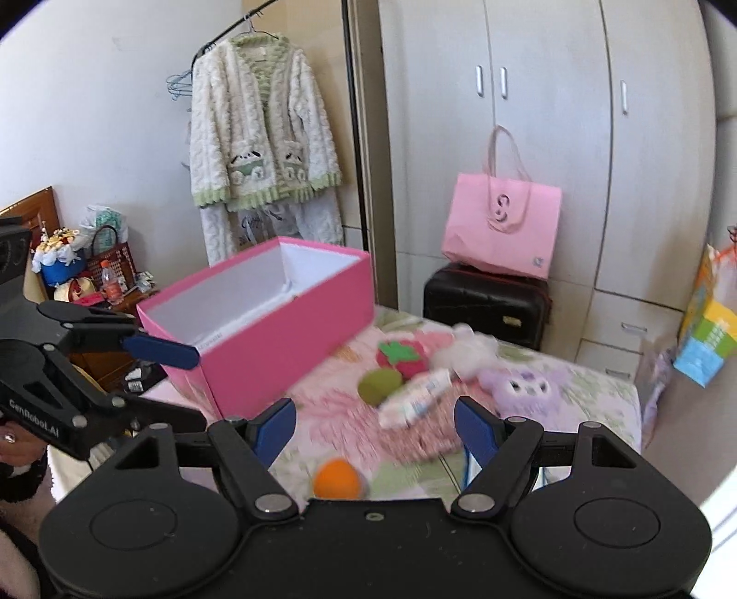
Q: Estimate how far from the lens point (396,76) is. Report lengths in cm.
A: 88.0
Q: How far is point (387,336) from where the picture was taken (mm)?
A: 498
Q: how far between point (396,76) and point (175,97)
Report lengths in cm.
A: 92.1
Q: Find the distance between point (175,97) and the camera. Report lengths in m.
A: 1.007
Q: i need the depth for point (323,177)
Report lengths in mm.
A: 1163
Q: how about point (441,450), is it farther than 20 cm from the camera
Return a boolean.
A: True
